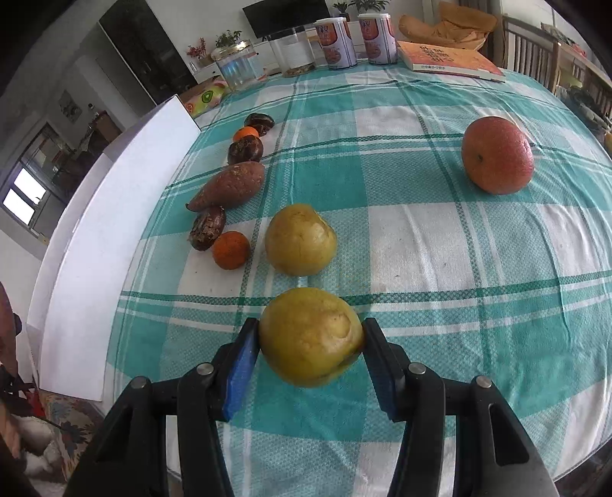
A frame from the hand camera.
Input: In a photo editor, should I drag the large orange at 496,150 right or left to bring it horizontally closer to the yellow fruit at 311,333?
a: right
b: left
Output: b
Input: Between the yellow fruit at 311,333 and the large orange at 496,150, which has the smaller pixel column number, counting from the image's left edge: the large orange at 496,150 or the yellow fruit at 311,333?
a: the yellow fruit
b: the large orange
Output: a
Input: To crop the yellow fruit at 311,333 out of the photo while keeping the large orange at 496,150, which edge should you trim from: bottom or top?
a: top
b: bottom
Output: b
